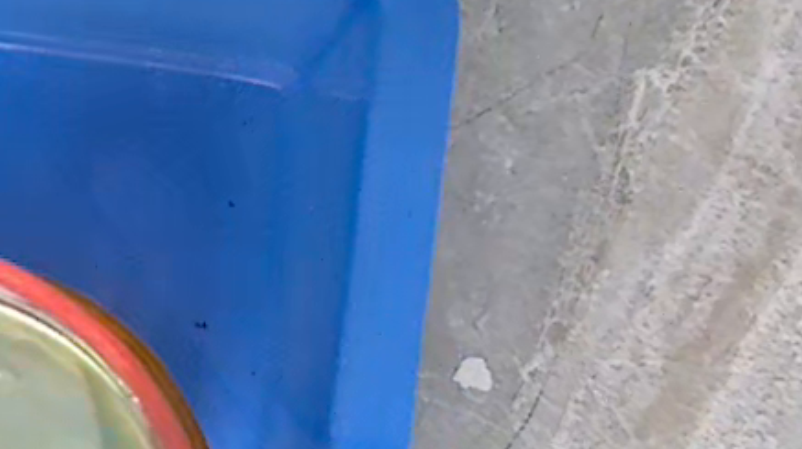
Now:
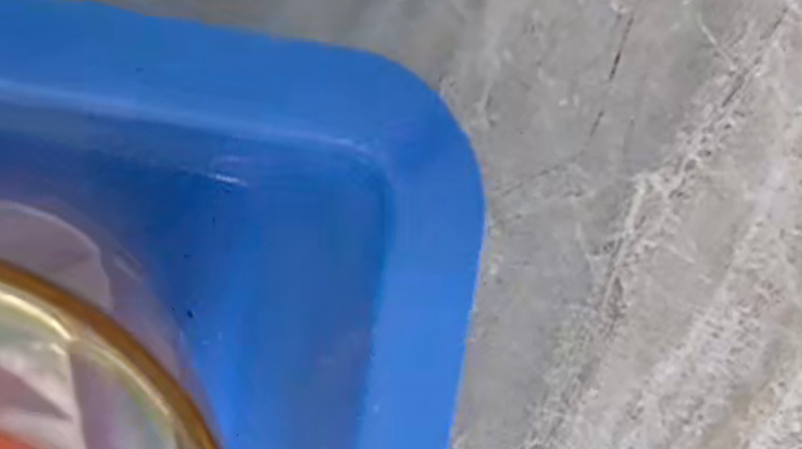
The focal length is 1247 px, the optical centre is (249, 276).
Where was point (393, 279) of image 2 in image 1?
[383, 74]
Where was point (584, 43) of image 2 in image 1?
out of view
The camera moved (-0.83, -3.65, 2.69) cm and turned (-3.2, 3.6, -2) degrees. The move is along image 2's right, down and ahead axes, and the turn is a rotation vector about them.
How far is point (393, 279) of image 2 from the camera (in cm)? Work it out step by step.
In image 1: (383, 74)
Lens distortion: small, but non-square pixels can throw off triangulation
Depth by eye ≈ 14.8 cm
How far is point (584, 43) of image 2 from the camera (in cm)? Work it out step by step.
In image 1: out of view, so can't triangulate
Depth by eye ≈ 25.0 cm
